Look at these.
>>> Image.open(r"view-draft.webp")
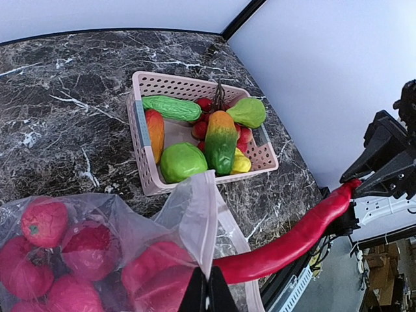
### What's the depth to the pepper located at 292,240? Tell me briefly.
Approximately 14.6 cm.

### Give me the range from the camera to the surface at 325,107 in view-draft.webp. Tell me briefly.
Looks like 66.7 cm.

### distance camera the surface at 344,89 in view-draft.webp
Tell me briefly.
Somewhere near 60.5 cm.

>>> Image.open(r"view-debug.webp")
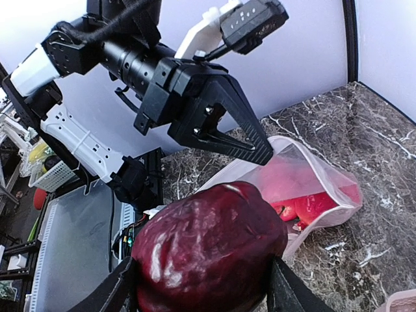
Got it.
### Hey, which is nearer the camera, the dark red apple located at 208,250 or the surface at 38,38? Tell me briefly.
That's the dark red apple located at 208,250.

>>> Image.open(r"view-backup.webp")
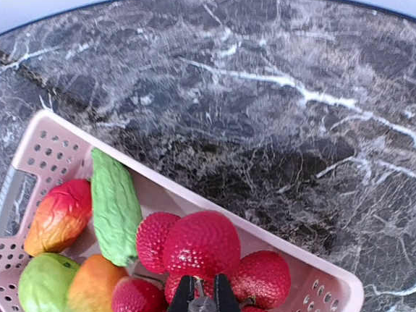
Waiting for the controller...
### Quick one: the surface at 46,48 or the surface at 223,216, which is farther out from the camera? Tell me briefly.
The surface at 46,48 is deeper.

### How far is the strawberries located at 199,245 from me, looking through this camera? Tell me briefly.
The strawberries located at 199,245 sits about 10.8 cm away.

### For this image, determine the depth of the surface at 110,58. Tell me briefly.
29.2 cm, roughly.

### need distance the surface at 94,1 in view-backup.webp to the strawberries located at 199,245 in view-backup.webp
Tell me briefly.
Around 43.8 cm, point to point.

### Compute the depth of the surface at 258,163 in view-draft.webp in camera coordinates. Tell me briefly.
Looks like 49.3 cm.

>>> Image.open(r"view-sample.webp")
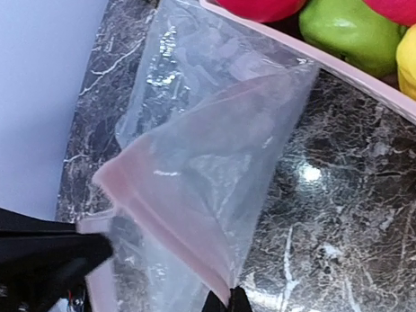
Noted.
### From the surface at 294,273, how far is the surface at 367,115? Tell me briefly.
Somewhere around 13.2 cm.

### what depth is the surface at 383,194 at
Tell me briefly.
It's 18.3 cm away.

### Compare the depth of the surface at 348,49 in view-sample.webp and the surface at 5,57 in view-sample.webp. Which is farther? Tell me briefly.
The farther one is the surface at 5,57 in view-sample.webp.

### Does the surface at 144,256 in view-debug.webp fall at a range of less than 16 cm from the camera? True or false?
True.

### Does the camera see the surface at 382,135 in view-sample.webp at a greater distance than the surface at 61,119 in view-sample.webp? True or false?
False.

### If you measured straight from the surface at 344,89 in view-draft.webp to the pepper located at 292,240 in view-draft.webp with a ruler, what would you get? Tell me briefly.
Straight line: 66.8 cm.

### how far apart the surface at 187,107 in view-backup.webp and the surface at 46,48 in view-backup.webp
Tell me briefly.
It comes to 30.1 cm.

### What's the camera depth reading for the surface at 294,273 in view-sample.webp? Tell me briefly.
I'd say 22.0 cm.

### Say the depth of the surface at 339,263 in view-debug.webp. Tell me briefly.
Close to 30.1 cm.

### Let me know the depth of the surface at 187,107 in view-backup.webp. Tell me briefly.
Close to 25.1 cm.

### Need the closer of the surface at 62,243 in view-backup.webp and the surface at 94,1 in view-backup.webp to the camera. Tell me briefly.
The surface at 62,243 in view-backup.webp, by the look of it.

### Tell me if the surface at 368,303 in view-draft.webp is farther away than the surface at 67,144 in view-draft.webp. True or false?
True.

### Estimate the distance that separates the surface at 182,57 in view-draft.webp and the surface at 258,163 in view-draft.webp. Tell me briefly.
Just about 35.6 cm.

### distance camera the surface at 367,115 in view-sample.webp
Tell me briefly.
Looks like 20.1 cm.

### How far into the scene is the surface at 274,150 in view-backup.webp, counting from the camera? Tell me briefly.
22.4 cm from the camera.

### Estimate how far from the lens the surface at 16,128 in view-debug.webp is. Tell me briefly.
Around 89.4 cm.

